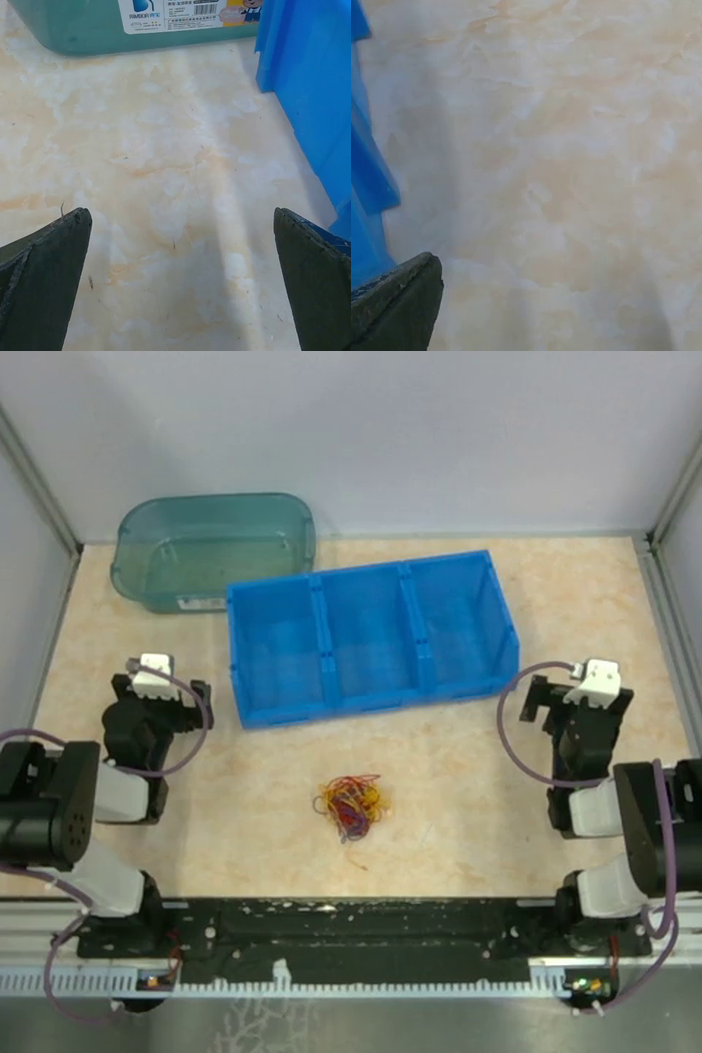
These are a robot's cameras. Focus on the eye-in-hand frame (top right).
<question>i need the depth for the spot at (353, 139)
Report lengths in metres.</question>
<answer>0.212 m</answer>
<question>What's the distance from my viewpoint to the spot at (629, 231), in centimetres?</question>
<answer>23.1 cm</answer>
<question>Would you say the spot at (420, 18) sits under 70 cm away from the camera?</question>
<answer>Yes</answer>
